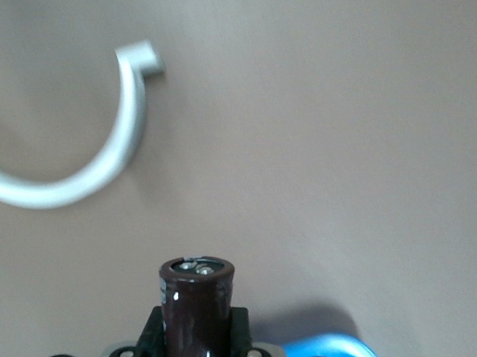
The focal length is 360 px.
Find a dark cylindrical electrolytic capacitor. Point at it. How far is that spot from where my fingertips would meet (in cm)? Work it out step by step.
Where the fingertips would meet: at (199, 341), depth ≈ 16.4 cm
Dark cylindrical electrolytic capacitor: at (195, 284), depth ≈ 12.9 cm
Ahead = object depth - fingertip depth = 12.9 - 16.4 = -3.5 cm
Right of the fingertips ≈ 0.1 cm
Down from the fingertips ≈ -3.4 cm
Distance = √(ahead² + right² + down²) = √((-3.5)² + 0.1² + (-3.4)²) = 4.9 cm
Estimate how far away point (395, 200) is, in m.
0.286
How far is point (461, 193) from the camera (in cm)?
28.3
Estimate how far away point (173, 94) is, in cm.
27.6
